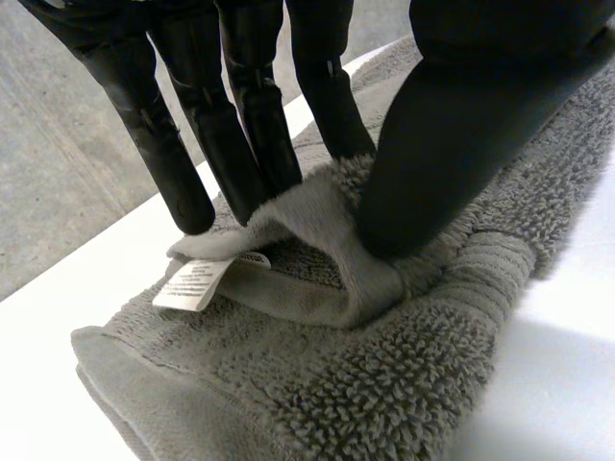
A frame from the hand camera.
camera-to-spot at column 108, row 209 distance: 23.2 in
the spot at column 61, row 82 range from camera: 21.4 in
the spot at column 28, row 99–the spot at column 70, row 100 distance: 2.0 in
direct distance the spot at column 111, row 152–the spot at column 76, row 136: 2.0 in
